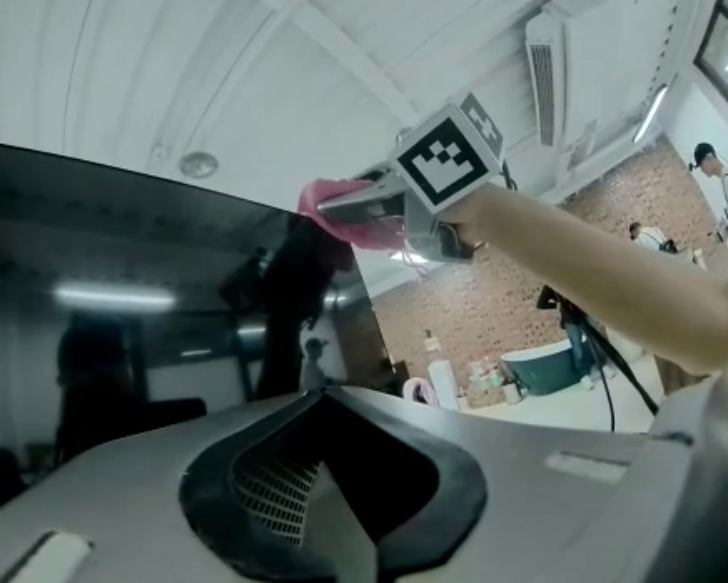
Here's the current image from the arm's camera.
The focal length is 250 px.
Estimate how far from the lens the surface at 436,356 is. The picture puts the surface at 436,356 at a depth of 4.70 m.
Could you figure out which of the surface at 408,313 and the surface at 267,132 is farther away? Seen from the camera, of the surface at 408,313 and the surface at 267,132 the further one is the surface at 408,313.
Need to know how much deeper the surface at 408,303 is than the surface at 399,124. Along the viewing axis, the surface at 408,303 lies beyond the surface at 399,124 by 3.44 m.
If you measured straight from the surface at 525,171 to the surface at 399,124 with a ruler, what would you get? The Euclidean distance from the surface at 525,171 to the surface at 399,124 measures 2.30 m.
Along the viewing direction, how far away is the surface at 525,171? The surface at 525,171 has a depth from the camera of 2.95 m.
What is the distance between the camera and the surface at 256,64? The picture puts the surface at 256,64 at a depth of 0.88 m.
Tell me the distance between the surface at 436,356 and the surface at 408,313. A string stretched from the surface at 436,356 to the surface at 408,313 would measure 0.98 m.
